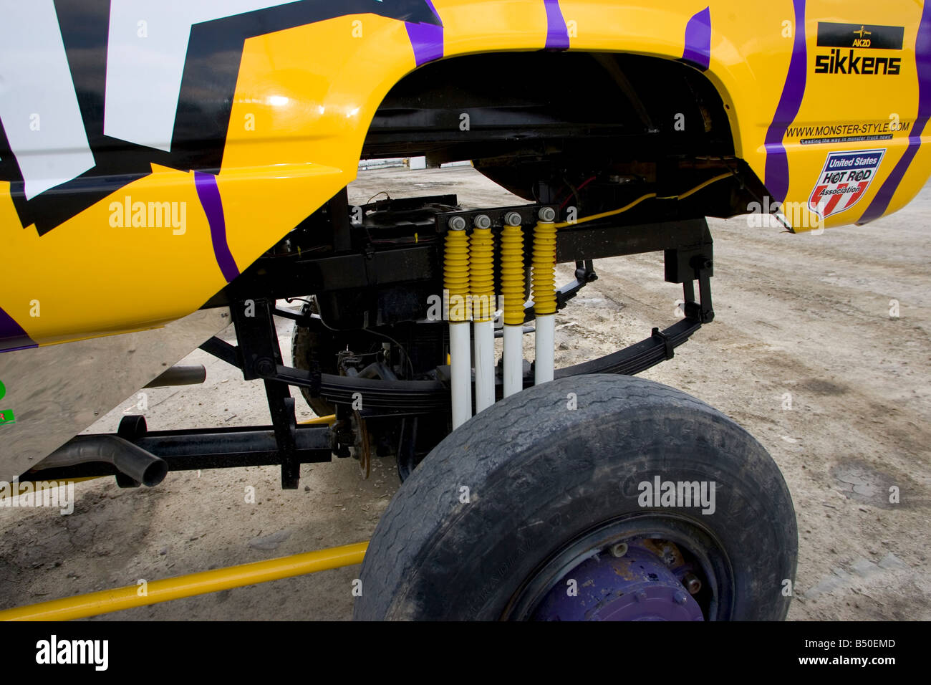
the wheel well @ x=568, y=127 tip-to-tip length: 1.0 m.
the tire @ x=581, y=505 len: 0.9 m.
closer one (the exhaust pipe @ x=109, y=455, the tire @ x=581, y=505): The tire.
